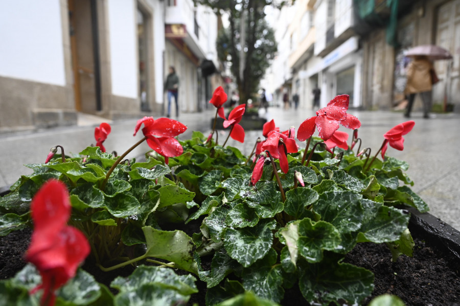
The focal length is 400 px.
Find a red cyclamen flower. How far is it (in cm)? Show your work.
Location: (329, 119)
Opposite edges: (297, 136), (347, 109)
Size in the image = √((347 - 297)² + (136 - 109)²) = 57 px
Physical size ≈ 5.1 cm
Depth = focal length · physical size / size in the image = 400 · 5.1 / 57 = 35.8 cm
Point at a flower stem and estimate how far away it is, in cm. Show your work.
Location: (118, 162)
Opposite edges: (100, 189), (144, 136)
Size in the image = √((144 - 100)² + (189 - 136)²) = 69 px
Physical size ≈ 5.8 cm
Depth = focal length · physical size / size in the image = 400 · 5.8 / 69 = 33.6 cm
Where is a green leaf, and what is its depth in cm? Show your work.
Location: (170, 247)
Opposite edges: (142, 230), (196, 262)
Size in the image = √((196 - 142)² + (262 - 230)²) = 63 px
Physical size ≈ 5.0 cm
Depth = focal length · physical size / size in the image = 400 · 5.0 / 63 = 31.7 cm
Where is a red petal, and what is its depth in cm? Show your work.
Location: (50, 207)
Opposite edges: (46, 230), (56, 180)
Size in the image = √((56 - 46)² + (230 - 180)²) = 51 px
Physical size ≈ 2.4 cm
Depth = focal length · physical size / size in the image = 400 · 2.4 / 51 = 18.8 cm
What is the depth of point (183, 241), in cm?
31.9
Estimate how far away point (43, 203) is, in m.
0.19
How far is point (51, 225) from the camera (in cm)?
18.6
